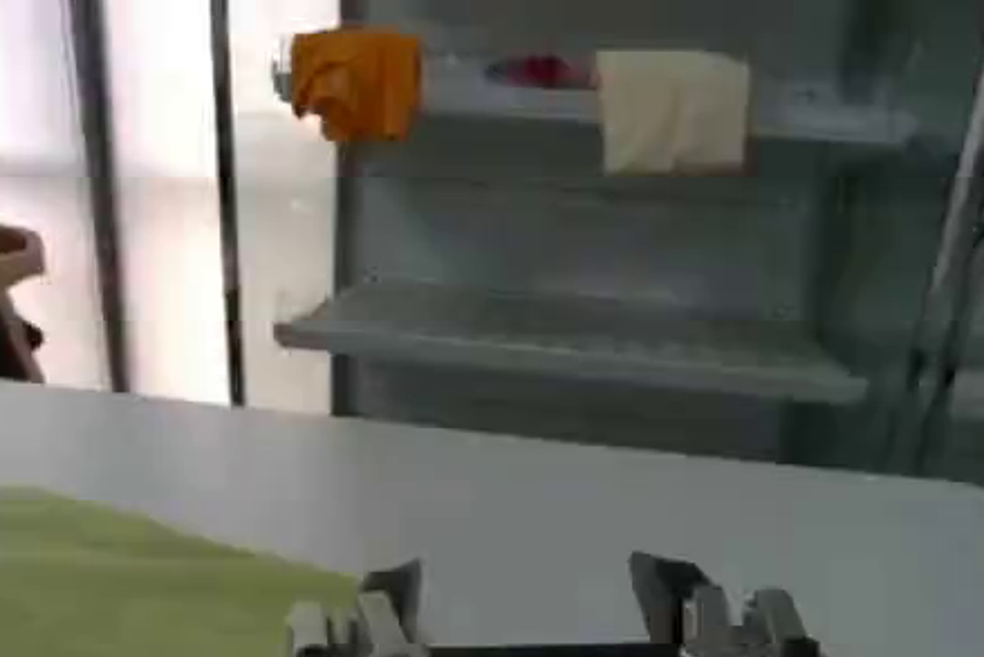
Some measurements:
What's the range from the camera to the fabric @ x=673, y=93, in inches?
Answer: 39.5 in
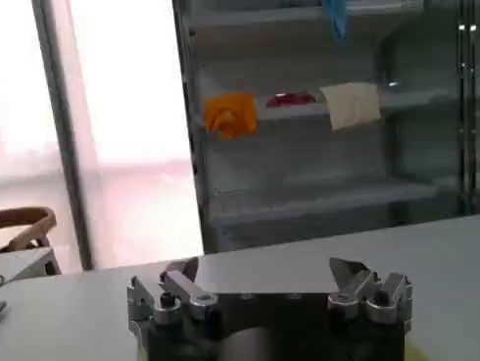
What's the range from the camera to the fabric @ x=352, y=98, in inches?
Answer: 46.4 in
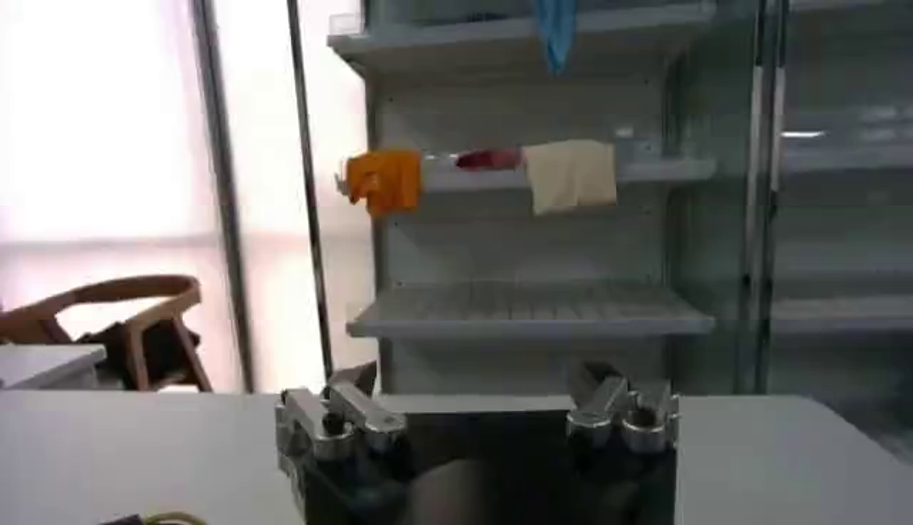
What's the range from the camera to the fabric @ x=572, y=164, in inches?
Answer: 43.1 in
